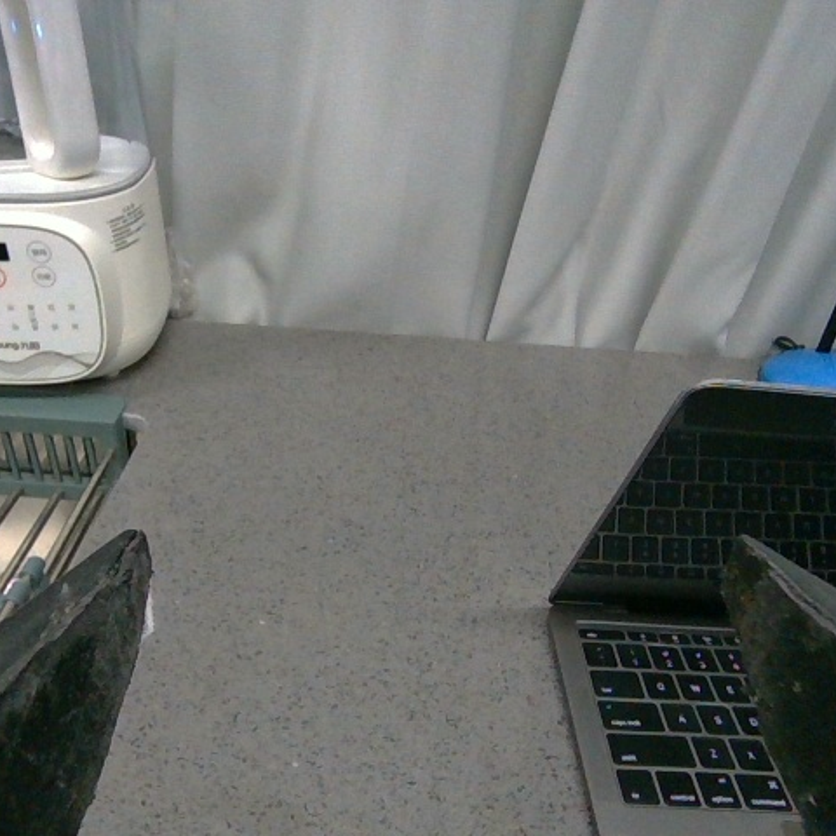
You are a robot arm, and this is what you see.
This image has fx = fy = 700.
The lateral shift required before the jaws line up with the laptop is 17.7 cm right.
